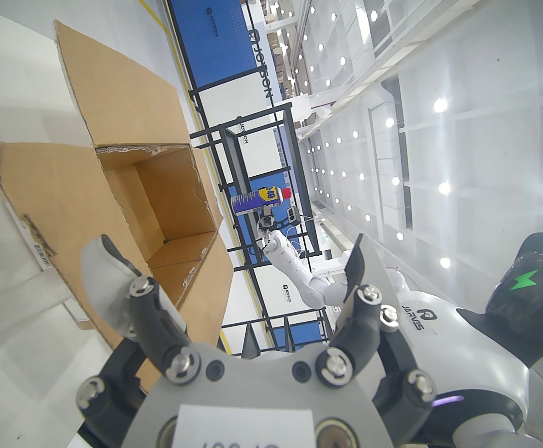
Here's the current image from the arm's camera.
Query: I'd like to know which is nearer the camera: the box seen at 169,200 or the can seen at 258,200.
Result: the box
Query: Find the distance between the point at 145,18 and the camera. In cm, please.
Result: 198.9 cm
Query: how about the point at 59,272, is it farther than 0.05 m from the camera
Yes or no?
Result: yes
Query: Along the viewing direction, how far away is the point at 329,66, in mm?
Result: 4930 mm
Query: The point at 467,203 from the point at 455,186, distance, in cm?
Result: 36.5 cm
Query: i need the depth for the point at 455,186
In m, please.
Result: 3.535 m
